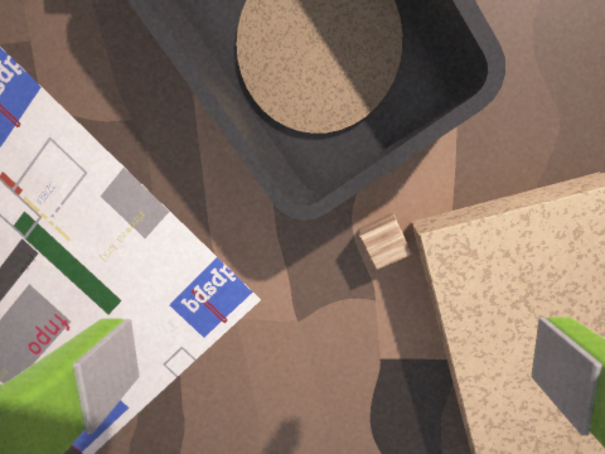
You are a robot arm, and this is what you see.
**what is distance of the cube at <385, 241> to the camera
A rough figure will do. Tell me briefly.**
It's 19 centimetres away.

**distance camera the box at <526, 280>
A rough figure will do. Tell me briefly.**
I'd estimate 17 centimetres.

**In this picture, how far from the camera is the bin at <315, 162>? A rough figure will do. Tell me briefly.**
It's 21 centimetres away.

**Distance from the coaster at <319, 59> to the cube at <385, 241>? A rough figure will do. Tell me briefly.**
10 centimetres or so.

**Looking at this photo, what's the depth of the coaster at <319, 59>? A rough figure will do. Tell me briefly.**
That's 19 centimetres.

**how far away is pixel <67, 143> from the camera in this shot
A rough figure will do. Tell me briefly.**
Close to 23 centimetres.

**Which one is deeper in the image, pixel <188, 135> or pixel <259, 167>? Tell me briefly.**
That's pixel <188, 135>.

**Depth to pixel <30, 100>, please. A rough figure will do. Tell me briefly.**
The depth is 23 centimetres.

